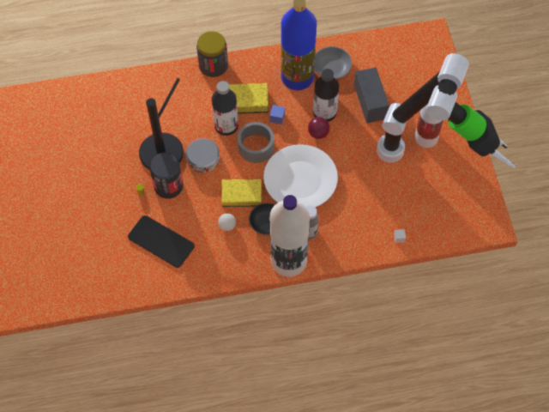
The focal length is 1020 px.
Q1. Distance between the block at (371, 94) and the phone at (161, 241) please
A1. 2.1 ft.

Q2. Is the bowl at (333, 61) nearer than 7 ft to the camera or not? Write 1 for yes and 0 for no.
A2. 0

Q3. How far is the block at (371, 94) from where the picture was taken?
A3. 8.5 ft.

Q4. In this picture, how far from the camera is the phone at (161, 241)?
A4. 8.1 ft.

Q5. What's the camera depth reading for the point at (60, 245)?
A5. 8.1 ft.

Q6. Please report the distance between the lens and the bottle at (298, 46).
A6. 8.2 ft.

Q7. The point at (88, 63) — depth?
A7. 12.1 ft.

